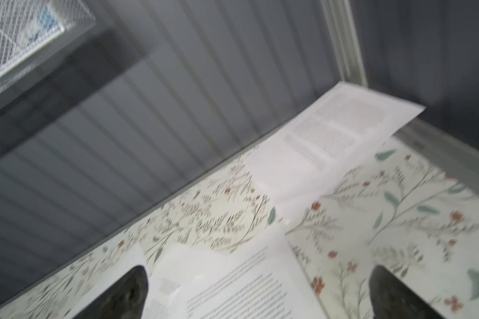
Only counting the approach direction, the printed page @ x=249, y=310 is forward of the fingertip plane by 11.0cm.
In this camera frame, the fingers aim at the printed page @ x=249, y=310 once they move down.
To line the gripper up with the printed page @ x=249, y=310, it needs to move 1.1cm to the left.
